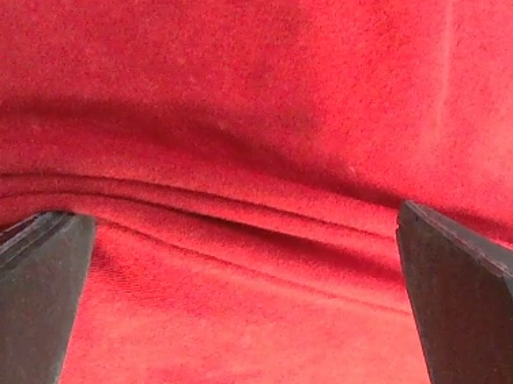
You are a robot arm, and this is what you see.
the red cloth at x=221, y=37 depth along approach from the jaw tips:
3.2 cm
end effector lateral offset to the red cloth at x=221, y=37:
left: 0.5 cm
